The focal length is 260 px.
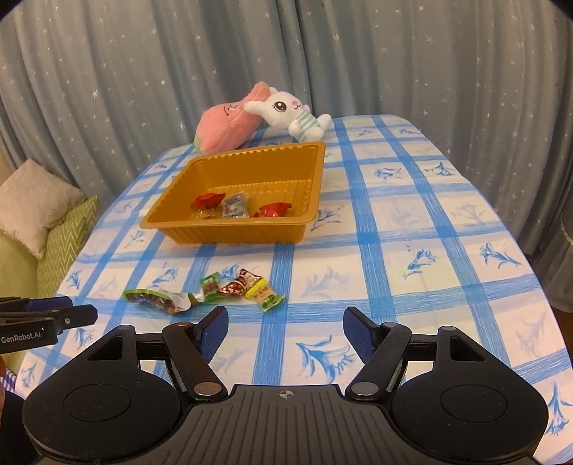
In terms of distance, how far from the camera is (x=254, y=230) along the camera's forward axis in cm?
34.6

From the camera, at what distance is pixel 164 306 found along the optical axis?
302 millimetres

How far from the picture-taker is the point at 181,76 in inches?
27.61

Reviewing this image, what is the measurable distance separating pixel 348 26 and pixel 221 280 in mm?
769

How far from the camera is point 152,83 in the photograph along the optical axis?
0.697 metres

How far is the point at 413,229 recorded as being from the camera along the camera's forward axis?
13.46 inches

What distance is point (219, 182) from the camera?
51.0 cm

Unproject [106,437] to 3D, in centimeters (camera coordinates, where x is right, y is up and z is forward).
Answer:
(-3.6, -3.8, 3.4)

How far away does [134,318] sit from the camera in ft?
1.032

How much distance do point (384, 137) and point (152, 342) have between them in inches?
25.51

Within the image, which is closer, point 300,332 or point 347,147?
point 300,332

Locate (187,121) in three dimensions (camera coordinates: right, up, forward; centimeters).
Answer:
(-34.2, 43.5, 80.9)

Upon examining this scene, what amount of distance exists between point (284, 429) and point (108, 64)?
3.620ft

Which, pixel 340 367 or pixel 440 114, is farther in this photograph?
pixel 440 114

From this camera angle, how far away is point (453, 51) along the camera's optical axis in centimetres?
53.1

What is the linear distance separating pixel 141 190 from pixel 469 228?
712mm

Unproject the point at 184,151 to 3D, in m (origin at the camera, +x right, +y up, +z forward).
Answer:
(-0.319, 0.303, 0.767)

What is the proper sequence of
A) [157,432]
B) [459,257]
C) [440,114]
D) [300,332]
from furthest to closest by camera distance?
[440,114] → [459,257] → [300,332] → [157,432]

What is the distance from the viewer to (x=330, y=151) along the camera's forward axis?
22.09 inches

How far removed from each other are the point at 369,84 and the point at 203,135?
0.538 meters

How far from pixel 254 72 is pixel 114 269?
0.639 metres

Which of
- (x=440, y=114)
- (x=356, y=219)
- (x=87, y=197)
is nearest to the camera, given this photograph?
(x=356, y=219)

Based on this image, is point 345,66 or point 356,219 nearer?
point 356,219
